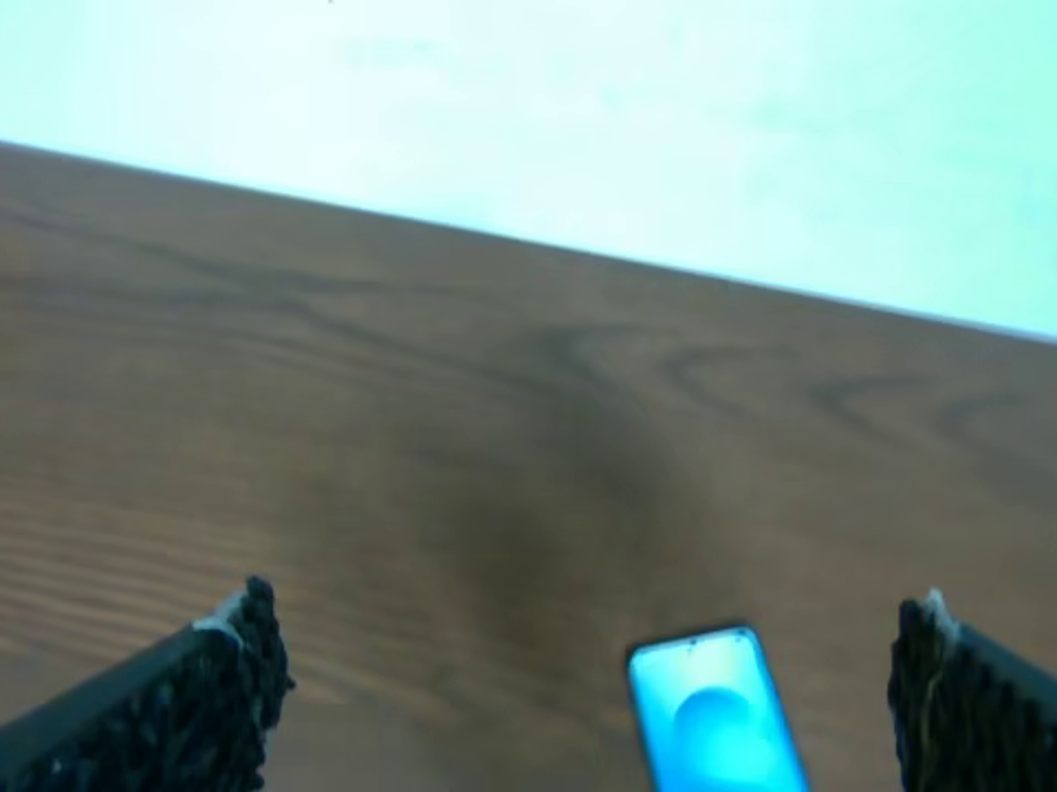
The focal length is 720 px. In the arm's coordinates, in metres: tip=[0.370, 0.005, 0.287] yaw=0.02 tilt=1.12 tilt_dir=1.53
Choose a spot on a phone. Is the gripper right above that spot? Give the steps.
Phone: at (714, 733)
Going straight down, the gripper lands: below the picture
Gap right in the picture ≈ 0.098 m
Gap up in the picture ≈ 0.056 m
Picture right, in the arm's axes = (cos(yaw), sin(yaw)) = (cos(0.02), sin(0.02)) = (1.000, 0.020)
Picture up, in the arm's axes = (-sin(yaw), cos(yaw)) = (-0.020, 1.000)
Move = gap right · picture right + gap up · picture up = 0.098 · (1.000, 0.020) + 0.056 · (-0.020, 1.000) = (0.097, 0.058) m
New position = tip + move = (0.370, 0.005) + (0.097, 0.058) = (0.467, 0.063) m
Distance to move = √(0.097² + 0.058²) = 0.113 m
Lined up (within 0.02 m)? 0.113 ≥ 0.02, so no
